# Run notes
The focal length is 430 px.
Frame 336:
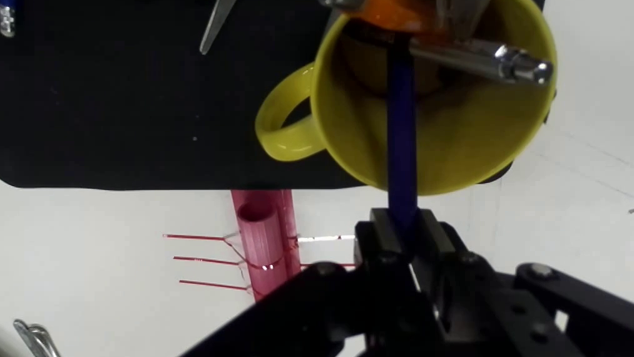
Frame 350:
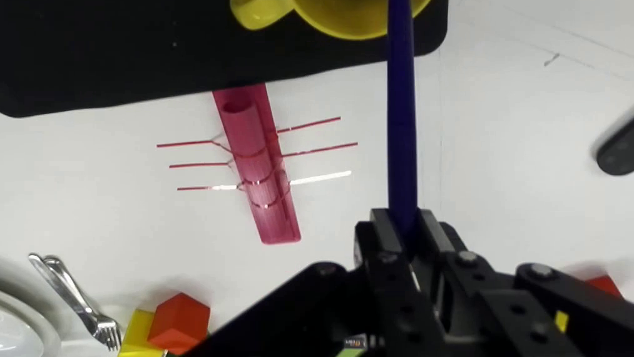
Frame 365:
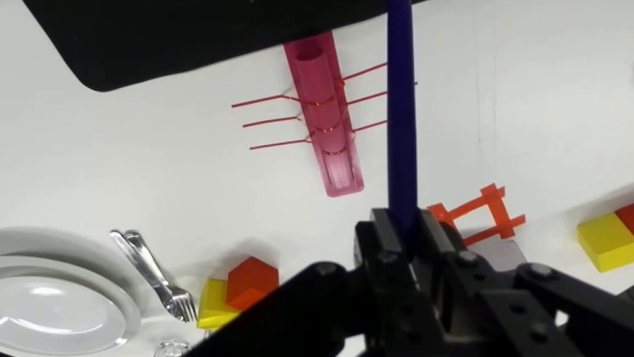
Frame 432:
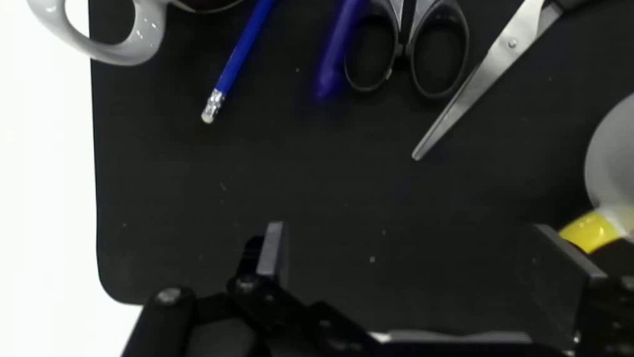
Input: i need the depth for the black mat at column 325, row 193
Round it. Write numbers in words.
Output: twenty-three centimetres
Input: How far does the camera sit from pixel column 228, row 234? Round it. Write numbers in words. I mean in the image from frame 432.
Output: twenty-five centimetres
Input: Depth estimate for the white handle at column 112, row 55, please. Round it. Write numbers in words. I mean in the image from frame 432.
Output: twenty-one centimetres
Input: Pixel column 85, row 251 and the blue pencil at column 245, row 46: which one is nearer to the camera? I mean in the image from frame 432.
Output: the blue pencil at column 245, row 46
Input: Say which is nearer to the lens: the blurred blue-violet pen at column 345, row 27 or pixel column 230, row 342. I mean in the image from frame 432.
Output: pixel column 230, row 342
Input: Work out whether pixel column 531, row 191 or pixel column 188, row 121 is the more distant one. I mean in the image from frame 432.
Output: pixel column 188, row 121
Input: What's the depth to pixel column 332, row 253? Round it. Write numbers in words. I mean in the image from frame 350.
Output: forty-nine centimetres
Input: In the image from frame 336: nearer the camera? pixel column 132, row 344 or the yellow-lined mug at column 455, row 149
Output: the yellow-lined mug at column 455, row 149
